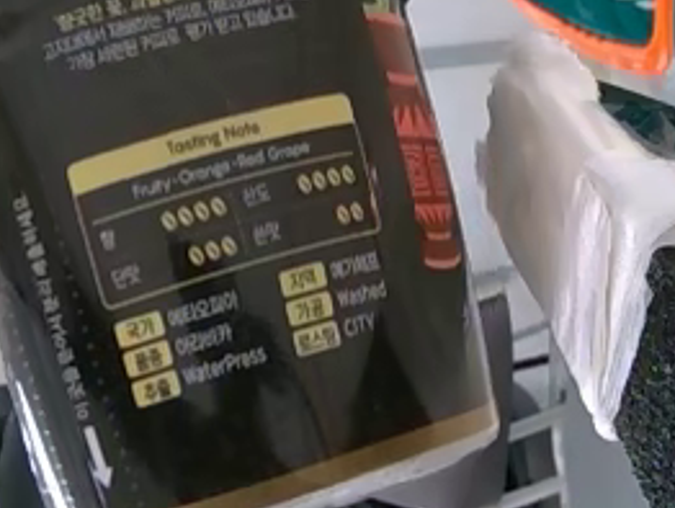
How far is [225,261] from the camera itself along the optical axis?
0.117 meters

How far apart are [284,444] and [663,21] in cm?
38.9

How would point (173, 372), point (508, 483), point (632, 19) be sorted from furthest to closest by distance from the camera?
point (508, 483) > point (632, 19) > point (173, 372)

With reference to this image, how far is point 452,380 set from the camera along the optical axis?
5.02 inches

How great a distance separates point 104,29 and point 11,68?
13 millimetres

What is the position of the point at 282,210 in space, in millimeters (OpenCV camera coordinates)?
(-7, -5, 119)

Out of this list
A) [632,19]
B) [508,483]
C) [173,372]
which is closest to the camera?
[173,372]

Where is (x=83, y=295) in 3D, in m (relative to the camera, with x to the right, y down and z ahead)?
(-0.030, 0.005, 0.118)

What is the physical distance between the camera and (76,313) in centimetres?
11.9

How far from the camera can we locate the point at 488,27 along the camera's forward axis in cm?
257.2

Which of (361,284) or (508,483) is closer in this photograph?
(361,284)

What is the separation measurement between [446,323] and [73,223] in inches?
1.86

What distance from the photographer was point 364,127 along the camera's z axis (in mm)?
125

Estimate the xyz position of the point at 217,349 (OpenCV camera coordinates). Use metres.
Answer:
(-0.014, 0.011, 0.116)

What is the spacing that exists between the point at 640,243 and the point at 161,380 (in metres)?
0.055

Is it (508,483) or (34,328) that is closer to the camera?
(34,328)

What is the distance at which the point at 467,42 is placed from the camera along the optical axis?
259.0 centimetres

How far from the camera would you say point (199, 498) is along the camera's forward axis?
116 millimetres

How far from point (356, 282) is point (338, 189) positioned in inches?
0.44

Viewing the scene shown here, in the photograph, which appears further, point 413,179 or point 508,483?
point 508,483

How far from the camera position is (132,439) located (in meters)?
0.117

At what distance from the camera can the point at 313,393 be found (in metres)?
0.118
